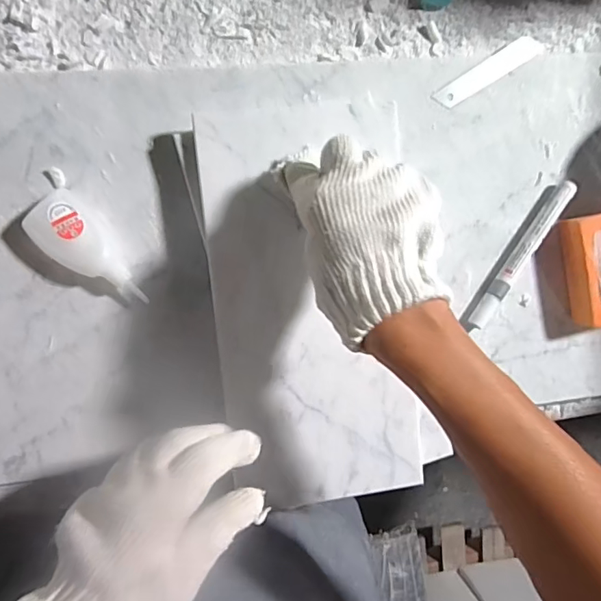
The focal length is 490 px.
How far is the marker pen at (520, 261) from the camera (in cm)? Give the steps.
Edges: (570, 181), (468, 332)
True size across the line of sight ≈ 15.6 cm
Apparent size = √((570 − 468)² + (332 − 181)²) = 182 px
Distance from the camera = focal length × true size ÷ apparent size = 490 × 15.6 ÷ 182 = 42.0 cm
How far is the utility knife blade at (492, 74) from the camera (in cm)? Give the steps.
Edges: (436, 102), (538, 40)
True size across the line of sight ≈ 10.1 cm
Apparent size = √((538 − 436)² + (102 − 40)²) = 119 px
Distance from the camera = focal length × true size ÷ apparent size = 490 × 10.1 ÷ 119 = 41.6 cm
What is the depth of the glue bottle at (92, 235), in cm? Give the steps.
Edges: (47, 195), (146, 303)
True size across the line of sight ≈ 10.9 cm
Apparent size = √((146 − 47)² + (303 − 195)²) = 147 px
Distance from the camera = focal length × true size ÷ apparent size = 490 × 10.9 ÷ 147 = 36.3 cm
